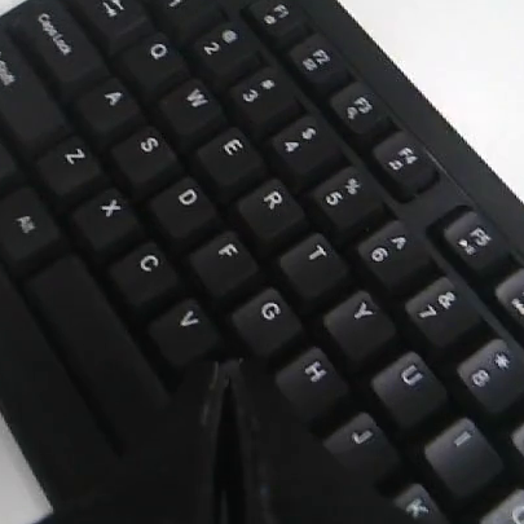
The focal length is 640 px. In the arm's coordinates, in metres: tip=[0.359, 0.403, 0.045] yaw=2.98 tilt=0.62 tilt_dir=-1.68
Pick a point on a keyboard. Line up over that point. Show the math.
Keyboard: at (150, 177)
Spot straight below the gripper: (225, 439)
Offset right in the picture ≈ -0.021 m
Offset up in the picture ≈ 0.068 m
Picture right, in the arm's axes = (cos(yaw), sin(yaw)) = (cos(2.98), sin(2.98)) = (-0.987, 0.161)
Picture up, in the arm's axes = (-sin(yaw), cos(yaw)) = (-0.161, -0.987)
Move = offset right × picture right + offset up × picture up = -0.021 × (-0.987, 0.161) + 0.068 × (-0.161, -0.987) = (0.010, -0.070) m
Target = tip + move = (0.359, 0.403) + (0.010, -0.070) = (0.369, 0.333) m
Length of the move = √(0.010² + (-0.070)²) = 0.071 m
Lined up before moving (within 0.02 m)? 0.071 ≥ 0.02, so no
